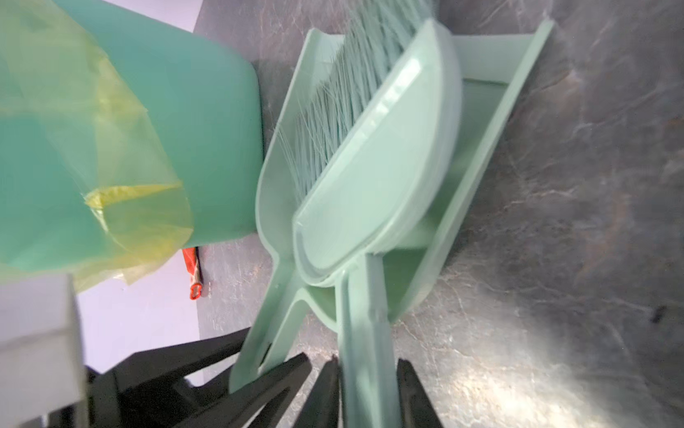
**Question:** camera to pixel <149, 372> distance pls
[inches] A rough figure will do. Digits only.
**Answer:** 6

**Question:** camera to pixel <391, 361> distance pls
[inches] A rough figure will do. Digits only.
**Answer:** 3

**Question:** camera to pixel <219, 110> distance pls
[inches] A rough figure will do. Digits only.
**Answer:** 10

